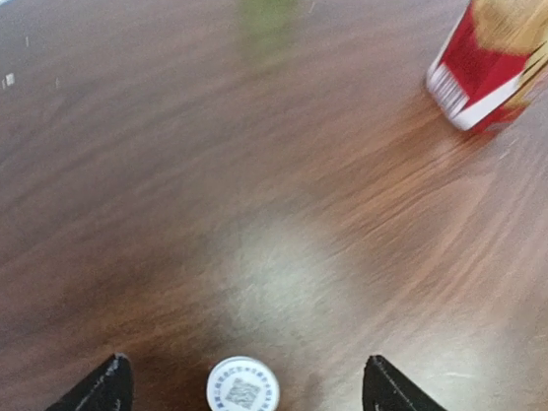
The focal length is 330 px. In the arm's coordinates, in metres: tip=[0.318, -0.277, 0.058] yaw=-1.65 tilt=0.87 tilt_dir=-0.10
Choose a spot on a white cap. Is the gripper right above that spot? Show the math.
White cap: at (242, 386)
Where the gripper would land: (246, 370)
Gap right in the picture ≈ -0.001 m
Gap up in the picture ≈ -0.007 m
Picture right, in the arm's axes = (cos(yaw), sin(yaw)) = (cos(-1.65), sin(-1.65)) = (-0.079, -0.997)
Picture up, in the arm's axes = (-sin(yaw), cos(yaw)) = (0.997, -0.079)
Move = gap right * picture right + gap up * picture up = -0.001 * (-0.079, -0.997) + (-0.007) * (0.997, -0.079) = (-0.007, 0.002) m
Goal = tip + move = (0.318, -0.277) + (-0.007, 0.002) = (0.311, -0.275) m
Distance to move = sqrt((-0.007)^2 + 0.002^2) = 0.007 m
Lined up (within 0.02 m)? 0.007 < 0.02, so yes
